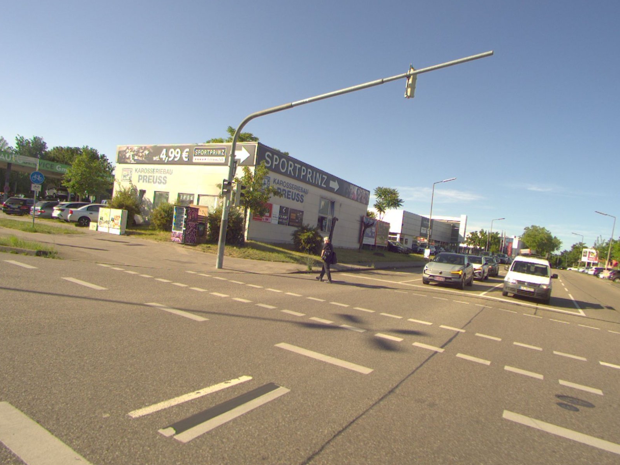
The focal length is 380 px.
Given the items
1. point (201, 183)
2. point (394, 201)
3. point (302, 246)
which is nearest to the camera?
point (302, 246)

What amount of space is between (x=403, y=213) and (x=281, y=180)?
3326cm

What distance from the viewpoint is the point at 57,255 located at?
40.6 feet

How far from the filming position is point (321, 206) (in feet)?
105

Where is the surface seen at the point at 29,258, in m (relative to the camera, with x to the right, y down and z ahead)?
(-8.49, 0.74, 11.59)

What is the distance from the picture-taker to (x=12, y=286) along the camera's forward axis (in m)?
7.18

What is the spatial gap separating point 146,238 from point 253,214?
21.2ft

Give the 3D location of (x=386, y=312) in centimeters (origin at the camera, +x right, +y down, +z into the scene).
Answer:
(189, 189, 945)

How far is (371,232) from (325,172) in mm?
11415

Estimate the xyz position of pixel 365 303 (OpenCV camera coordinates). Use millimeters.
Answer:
(1510, 1868, 10371)

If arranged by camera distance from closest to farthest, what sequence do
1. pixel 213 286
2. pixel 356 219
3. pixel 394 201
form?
pixel 213 286 < pixel 356 219 < pixel 394 201

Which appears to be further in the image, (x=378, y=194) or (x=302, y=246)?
(x=378, y=194)

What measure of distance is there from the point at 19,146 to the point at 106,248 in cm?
7084

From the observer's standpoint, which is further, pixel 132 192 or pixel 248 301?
pixel 132 192

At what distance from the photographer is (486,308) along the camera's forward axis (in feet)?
39.7

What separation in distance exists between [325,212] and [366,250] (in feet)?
28.8

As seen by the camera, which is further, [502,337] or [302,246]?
[302,246]

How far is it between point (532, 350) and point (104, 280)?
943cm

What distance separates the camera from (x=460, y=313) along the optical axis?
1056 centimetres

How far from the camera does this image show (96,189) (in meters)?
29.5

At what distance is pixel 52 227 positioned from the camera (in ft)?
73.3

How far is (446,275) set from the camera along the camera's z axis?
1729cm

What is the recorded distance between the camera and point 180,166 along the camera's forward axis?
28.0 meters
